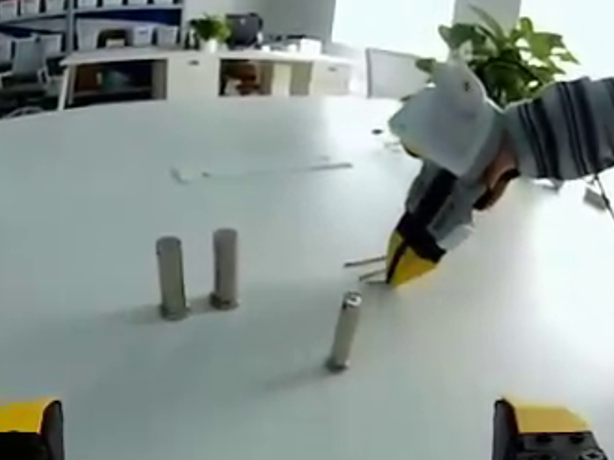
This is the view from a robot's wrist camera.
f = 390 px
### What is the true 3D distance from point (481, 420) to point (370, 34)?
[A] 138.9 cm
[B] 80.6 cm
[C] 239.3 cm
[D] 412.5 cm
D

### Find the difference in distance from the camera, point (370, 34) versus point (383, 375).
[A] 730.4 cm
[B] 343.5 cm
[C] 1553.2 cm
B

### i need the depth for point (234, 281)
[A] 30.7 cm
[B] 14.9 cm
A

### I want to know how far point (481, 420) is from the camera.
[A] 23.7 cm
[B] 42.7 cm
A

